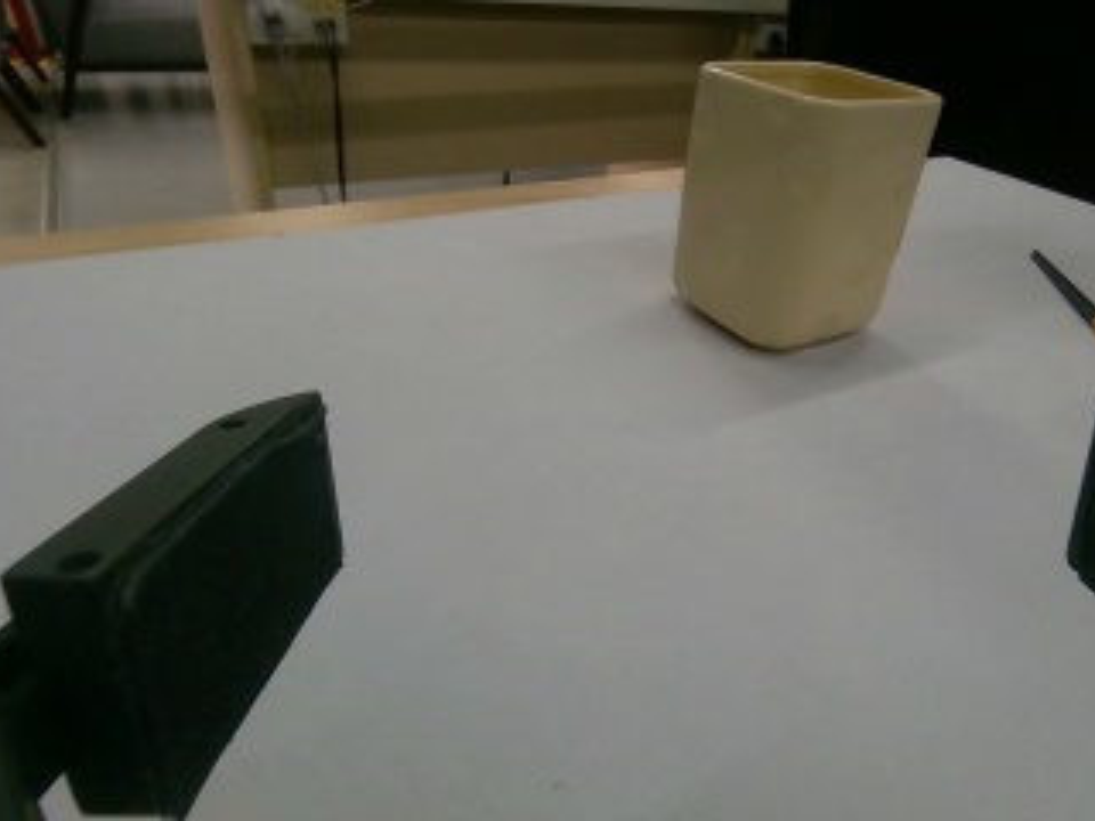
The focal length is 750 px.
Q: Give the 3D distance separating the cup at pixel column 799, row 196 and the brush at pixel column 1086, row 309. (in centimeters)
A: Roughly 22.1 cm.
